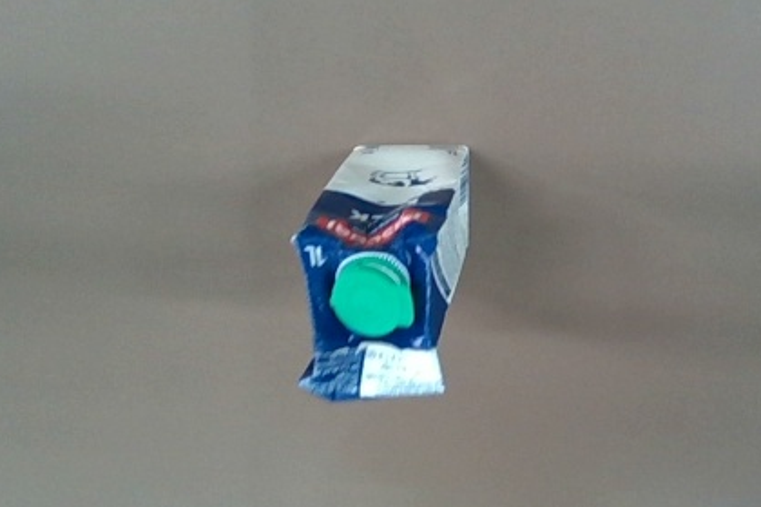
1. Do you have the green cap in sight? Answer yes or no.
Yes
